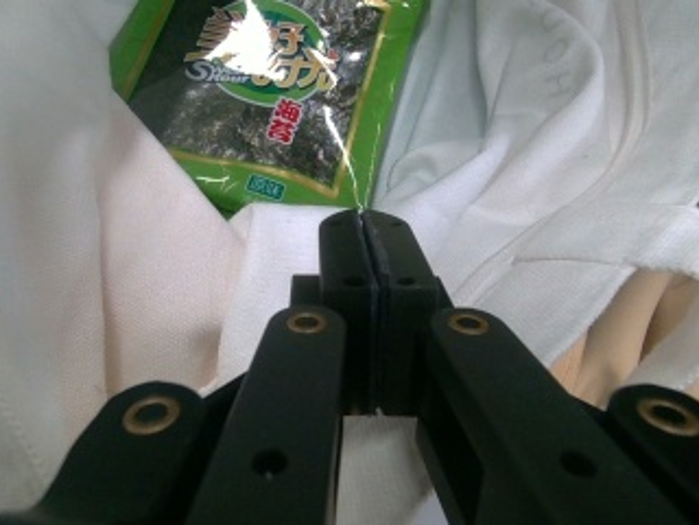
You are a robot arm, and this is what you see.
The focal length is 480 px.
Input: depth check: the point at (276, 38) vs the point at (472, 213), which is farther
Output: point at (276, 38)
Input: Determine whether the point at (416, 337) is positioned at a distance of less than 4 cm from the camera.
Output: No.
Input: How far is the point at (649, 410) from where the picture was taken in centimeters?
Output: 6.3
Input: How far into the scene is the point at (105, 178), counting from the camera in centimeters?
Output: 13.6
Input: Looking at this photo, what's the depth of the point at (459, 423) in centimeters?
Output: 7.0
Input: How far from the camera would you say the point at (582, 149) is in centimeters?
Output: 14.3
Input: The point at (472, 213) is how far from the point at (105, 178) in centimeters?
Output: 10.7
